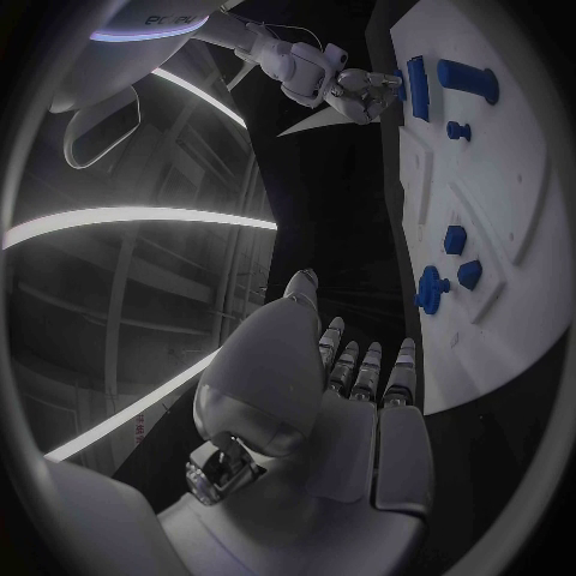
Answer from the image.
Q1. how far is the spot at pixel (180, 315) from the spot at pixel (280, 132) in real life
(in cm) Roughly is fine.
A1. 234

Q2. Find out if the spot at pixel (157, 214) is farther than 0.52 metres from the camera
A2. yes

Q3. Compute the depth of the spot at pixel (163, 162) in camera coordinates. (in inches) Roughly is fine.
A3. 67

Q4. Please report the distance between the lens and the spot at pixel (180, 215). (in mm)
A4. 1318

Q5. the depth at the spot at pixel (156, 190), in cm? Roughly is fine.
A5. 170

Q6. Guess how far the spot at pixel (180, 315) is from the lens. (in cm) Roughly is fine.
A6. 214

